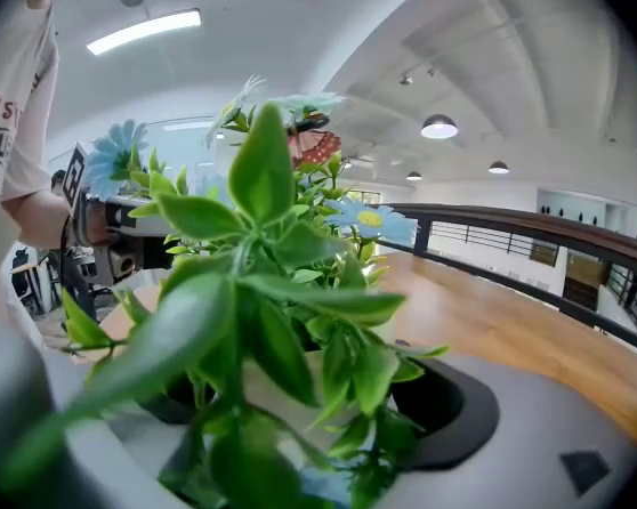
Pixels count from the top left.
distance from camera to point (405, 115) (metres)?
Depth: 3.481 m.

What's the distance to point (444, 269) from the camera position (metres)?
Estimated at 0.520 m.

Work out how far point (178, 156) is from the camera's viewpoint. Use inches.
I'd estimate 69.4 in.

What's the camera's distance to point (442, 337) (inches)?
The camera is 9.1 in from point (442, 337).

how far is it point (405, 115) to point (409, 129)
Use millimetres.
That's roughly 723 mm.

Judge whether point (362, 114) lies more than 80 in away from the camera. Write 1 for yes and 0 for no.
1

